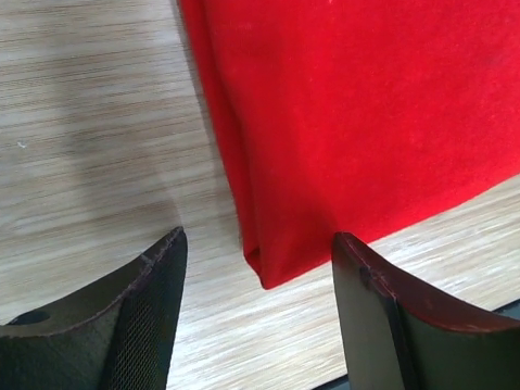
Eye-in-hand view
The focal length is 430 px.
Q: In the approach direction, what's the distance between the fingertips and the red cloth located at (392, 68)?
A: 4.4 centimeters
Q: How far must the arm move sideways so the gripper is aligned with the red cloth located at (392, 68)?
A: right: 4.6 centimeters
